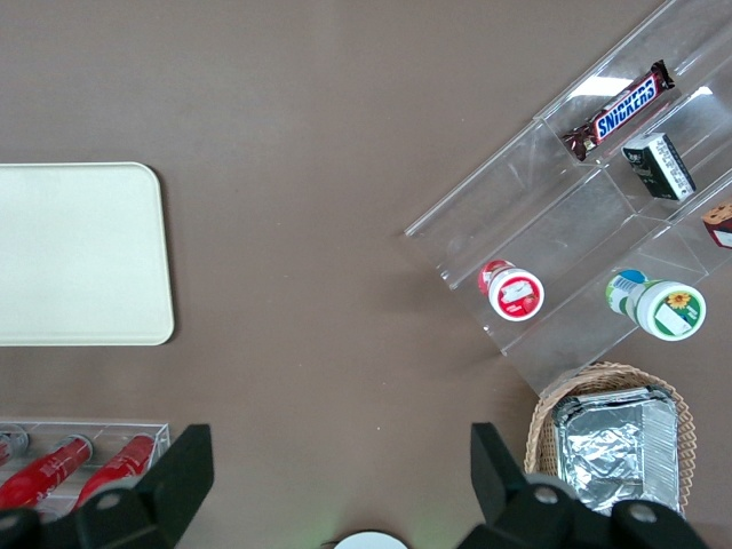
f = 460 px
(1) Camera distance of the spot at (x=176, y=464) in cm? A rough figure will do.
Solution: 12
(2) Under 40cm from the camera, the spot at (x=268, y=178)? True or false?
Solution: False
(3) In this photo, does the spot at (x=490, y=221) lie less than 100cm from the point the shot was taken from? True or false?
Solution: True
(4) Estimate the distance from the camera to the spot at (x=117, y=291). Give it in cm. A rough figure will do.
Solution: 63
